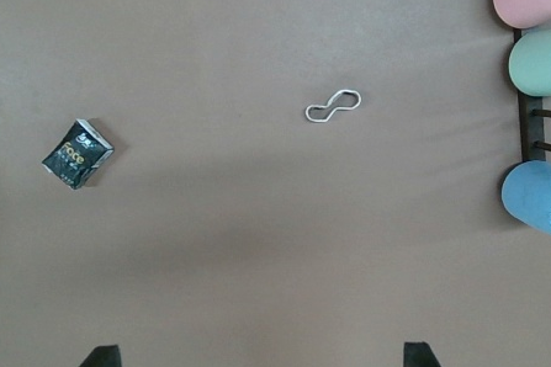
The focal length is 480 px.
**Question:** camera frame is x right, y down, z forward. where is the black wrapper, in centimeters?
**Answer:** (-26.3, -3.0, 57.7)

